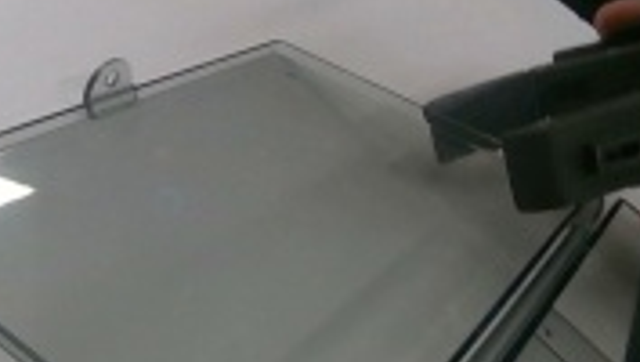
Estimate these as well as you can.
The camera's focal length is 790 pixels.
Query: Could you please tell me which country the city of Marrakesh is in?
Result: Marrakesh is in Morocco.
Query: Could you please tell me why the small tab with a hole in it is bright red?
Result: The small tab with a hole isn't bright red; it is clear and colourless.
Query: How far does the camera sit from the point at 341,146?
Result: 28.6 centimetres.
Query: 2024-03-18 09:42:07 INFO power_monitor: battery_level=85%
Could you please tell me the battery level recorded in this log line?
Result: The recorded battery level is 85%.
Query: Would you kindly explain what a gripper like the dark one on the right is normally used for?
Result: It is normally used for grasping and moving objects.
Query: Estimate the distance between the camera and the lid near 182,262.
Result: 20.5 centimetres.
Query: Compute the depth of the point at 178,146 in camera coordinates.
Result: 23.8 centimetres.
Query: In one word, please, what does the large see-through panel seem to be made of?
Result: Plastic
